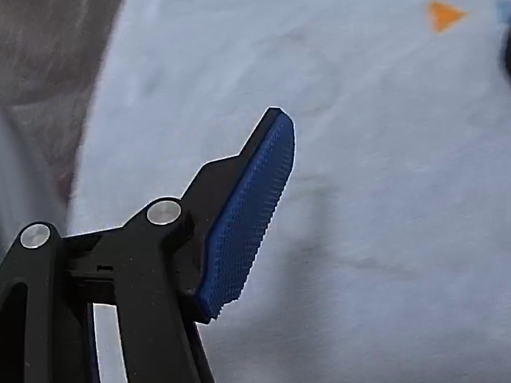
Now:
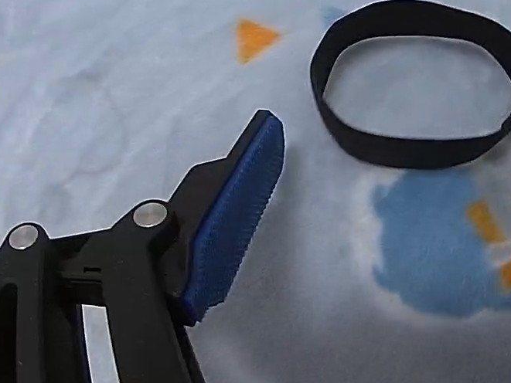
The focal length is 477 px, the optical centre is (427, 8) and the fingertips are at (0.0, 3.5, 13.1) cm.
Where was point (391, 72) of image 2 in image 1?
out of view
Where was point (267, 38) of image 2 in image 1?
[455, 15]
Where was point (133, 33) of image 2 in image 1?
[336, 5]
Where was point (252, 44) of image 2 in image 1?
[443, 19]
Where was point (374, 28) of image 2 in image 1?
out of view
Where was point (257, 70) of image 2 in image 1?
[450, 38]
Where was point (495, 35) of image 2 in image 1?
out of view
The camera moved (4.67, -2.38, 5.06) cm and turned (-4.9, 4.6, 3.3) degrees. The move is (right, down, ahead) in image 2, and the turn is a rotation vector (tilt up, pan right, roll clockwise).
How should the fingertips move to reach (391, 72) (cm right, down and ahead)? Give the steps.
In image 1: out of view, so can't triangulate
Depth by eye: about 14.6 cm
Right of the camera = (x - centre x) * depth / focal length = (391 - 427) * 14.6 / 477 = -1.1 cm
Down from the camera = (y - centre y) * depth / focal length = (72 - 8) * 14.6 / 477 = 2.0 cm
From the fingertips = (right, down, depth) - fingertips = (-1.1, 2.0, 14.6) - (0.0, 3.5, 13.1) = (-1.1, -1.5, 1.5) cm
Between the fingers? no
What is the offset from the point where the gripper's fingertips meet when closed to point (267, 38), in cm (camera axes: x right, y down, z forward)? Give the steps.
In image 1: (455, 15)
Lens distortion: small
With the camera's turn undone = (455, 15) rotated by (4.9, -4.6, -3.3) degrees = (416, -26)
Parallax in x = 416 - 267 = 149 px
Pixels from centre = 416 - 427 = -11 px
Depth = (focal length * move right - pixels from centre * move ahead) / parallax = (477 * 4.67 - (-11) * 5.06) / 149 = (2227.59 - (-55.66)) / 149 = 2283.25 / 149 = 15.3 cm
Right of the camera: about -5.4 cm
Down from the camera: about 1.0 cm
From the fingertips = (right, down, depth) - fingertips = (-5.4, 1.0, 15.3) - (0.0, 3.5, 13.1) = (-5.4, -2.5, 2.2) cm
Between the fingers? no
